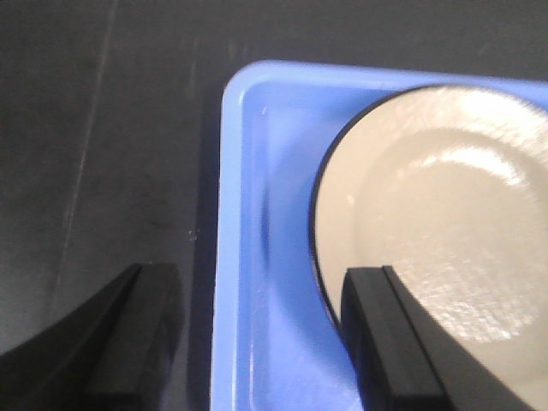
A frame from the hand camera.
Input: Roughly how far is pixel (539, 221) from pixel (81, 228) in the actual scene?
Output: Close to 32.7 centimetres.
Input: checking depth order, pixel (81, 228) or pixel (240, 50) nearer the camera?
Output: Pixel (81, 228), it seems.
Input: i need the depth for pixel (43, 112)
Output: 32.0 centimetres.
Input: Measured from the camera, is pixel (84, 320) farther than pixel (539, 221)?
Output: No
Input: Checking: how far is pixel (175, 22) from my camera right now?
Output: I'd say 36.5 centimetres.
